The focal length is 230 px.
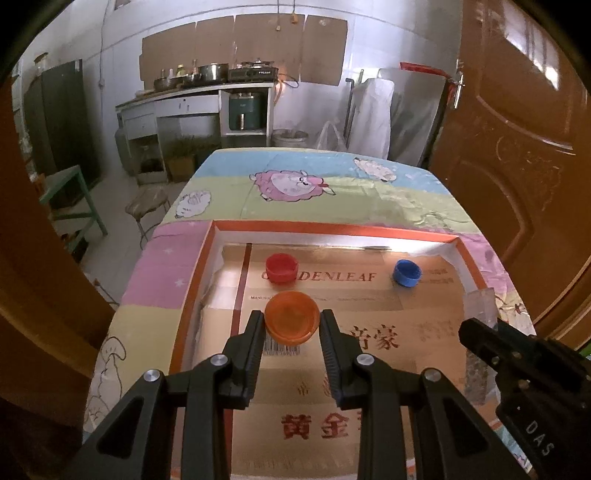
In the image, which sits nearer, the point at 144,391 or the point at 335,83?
the point at 144,391

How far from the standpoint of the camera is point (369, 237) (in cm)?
23.9

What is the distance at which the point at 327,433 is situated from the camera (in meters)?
0.123

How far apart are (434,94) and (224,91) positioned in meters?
1.254

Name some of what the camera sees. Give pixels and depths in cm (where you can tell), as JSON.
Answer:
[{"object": "pastel sheep-print cloth", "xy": [332, 184], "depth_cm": 35.3}, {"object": "metal stool", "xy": [147, 201], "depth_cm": 94.8}, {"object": "round orange lid", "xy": [292, 316], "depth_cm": 11.7}, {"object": "kitchen counter", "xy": [207, 96], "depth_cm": 110.3}, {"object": "green chair", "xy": [87, 196]}, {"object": "shallow orange-rimmed cardboard tray", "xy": [199, 273], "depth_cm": 18.4}]

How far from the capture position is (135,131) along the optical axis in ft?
3.970

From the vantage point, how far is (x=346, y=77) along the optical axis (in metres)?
1.405

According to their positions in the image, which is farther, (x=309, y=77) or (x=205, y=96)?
(x=309, y=77)

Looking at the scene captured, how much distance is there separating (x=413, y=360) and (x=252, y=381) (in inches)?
5.89

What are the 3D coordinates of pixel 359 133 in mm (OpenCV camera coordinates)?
(399, -752, 1182)

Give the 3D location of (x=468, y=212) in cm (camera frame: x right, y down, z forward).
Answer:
(63.8, -16.7, 63.0)

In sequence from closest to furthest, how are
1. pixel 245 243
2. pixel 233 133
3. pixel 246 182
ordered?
1. pixel 245 243
2. pixel 246 182
3. pixel 233 133

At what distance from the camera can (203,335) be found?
0.164 metres

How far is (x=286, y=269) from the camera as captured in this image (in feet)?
0.688

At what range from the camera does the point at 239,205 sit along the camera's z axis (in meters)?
0.297

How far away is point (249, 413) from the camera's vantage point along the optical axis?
0.130m

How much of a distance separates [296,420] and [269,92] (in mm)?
1525

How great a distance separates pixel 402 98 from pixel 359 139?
569 mm
